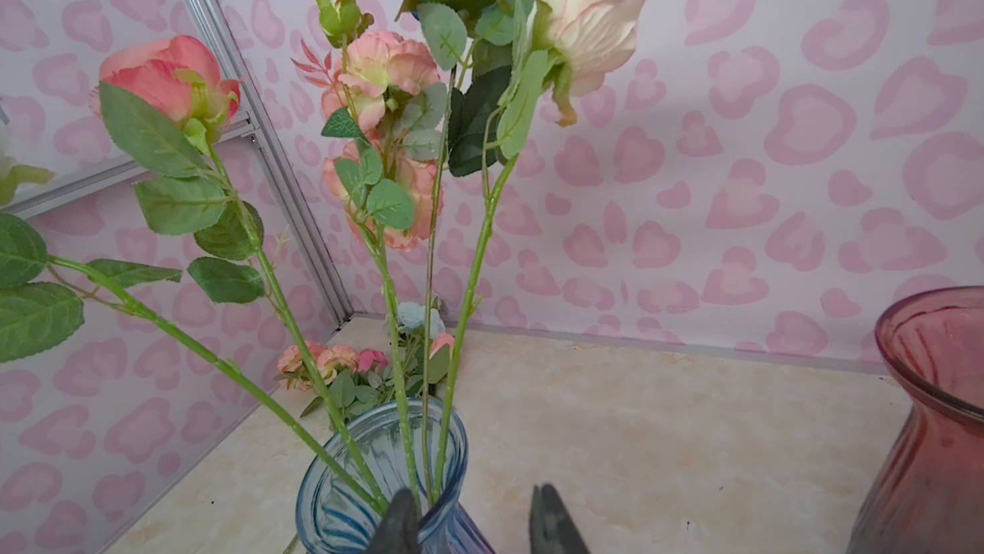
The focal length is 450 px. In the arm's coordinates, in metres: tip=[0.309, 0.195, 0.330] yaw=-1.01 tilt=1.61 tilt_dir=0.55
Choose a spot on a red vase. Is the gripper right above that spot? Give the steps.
Red vase: pixel (974, 533)
Where the gripper would land: below the image
Gap right in the image ~ 0.210 m
Gap up in the image ~ 0.084 m
Image right, in the arm's axes = (cos(yaw), sin(yaw)) = (cos(-1.01), sin(-1.01)) = (0.532, -0.847)
Image up, in the arm's axes = (-sin(yaw), cos(yaw)) = (0.847, 0.532)
Move = gap right * image right + gap up * image up = 0.210 * (0.532, -0.847) + 0.084 * (0.847, 0.532) = (0.183, -0.133) m
Target = tip + move = (0.309, 0.195) + (0.183, -0.133) = (0.492, 0.062) m
Distance to move = sqrt(0.183**2 + (-0.133)**2) = 0.226 m
Lined up (within 0.02 m)? 0.226 >= 0.02, so no
